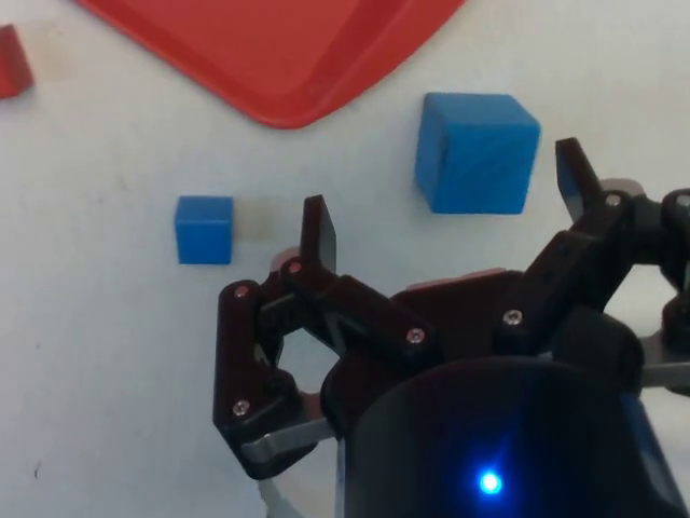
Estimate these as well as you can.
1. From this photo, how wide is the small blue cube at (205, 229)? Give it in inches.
1.2in.
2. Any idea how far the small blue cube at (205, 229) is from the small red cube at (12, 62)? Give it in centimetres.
11.9cm.
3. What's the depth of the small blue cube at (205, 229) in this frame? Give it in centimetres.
35.3cm.
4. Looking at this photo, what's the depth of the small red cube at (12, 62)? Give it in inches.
12.2in.
